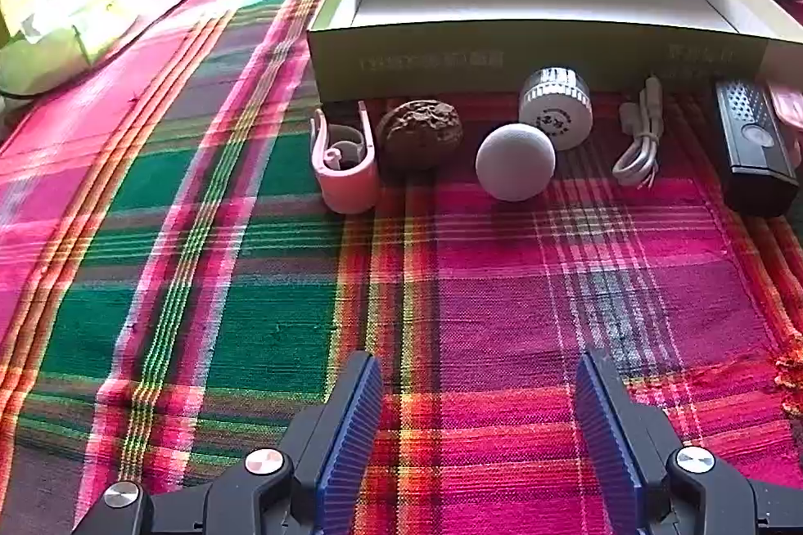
The plaid cloth at 143,287 is the destination. Which way should the walnut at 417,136 be pushed: left or right?
left
Which way must the plaid cloth at 143,287 move to reach the pink clip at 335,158, left or right?
right
Does the walnut stay within the width that fits between gripper fingers opened to 0.01 metres? (yes/no)
no
In the wrist camera image, which vertical direction is the pink clip from the plaid cloth at 143,287? Reply with down or up.
up
To put the walnut at the plaid cloth at 143,287, which way in the frame must it move? Answer with up or down.
down
